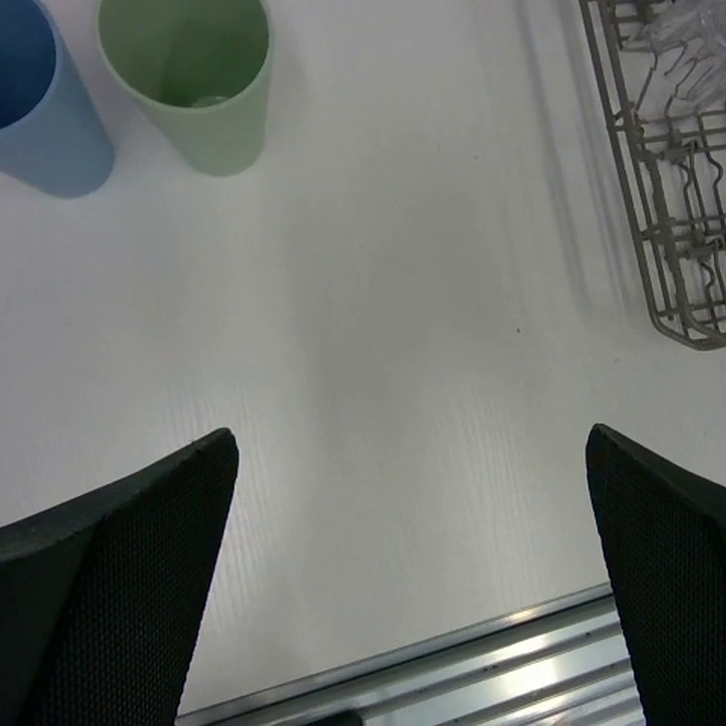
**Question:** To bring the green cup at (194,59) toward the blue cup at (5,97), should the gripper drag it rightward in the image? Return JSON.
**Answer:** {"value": "no"}

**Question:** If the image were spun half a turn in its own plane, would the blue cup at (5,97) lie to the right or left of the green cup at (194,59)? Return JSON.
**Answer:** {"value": "right"}

